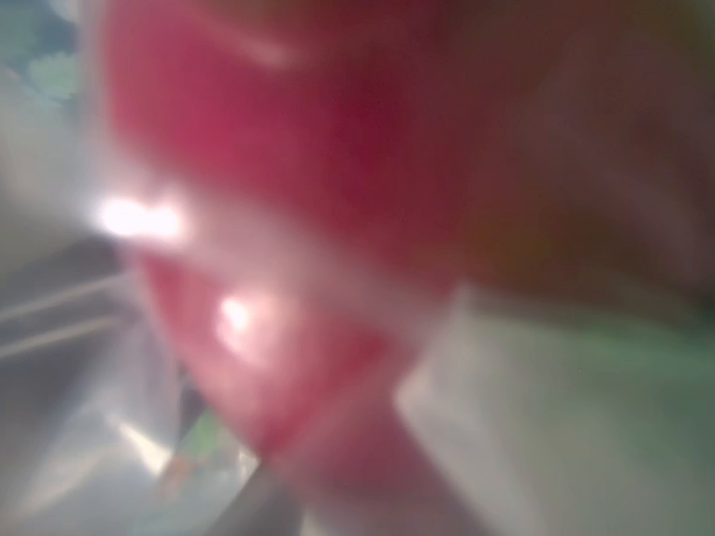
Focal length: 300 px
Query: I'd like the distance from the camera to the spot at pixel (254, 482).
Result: 7.9 cm.
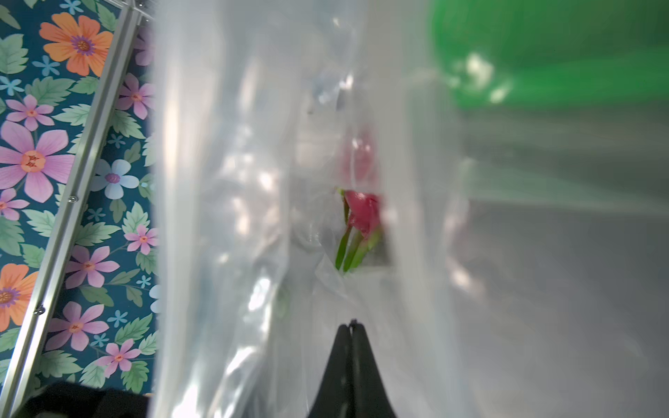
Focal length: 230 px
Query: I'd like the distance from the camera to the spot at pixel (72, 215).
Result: 50.3 cm.
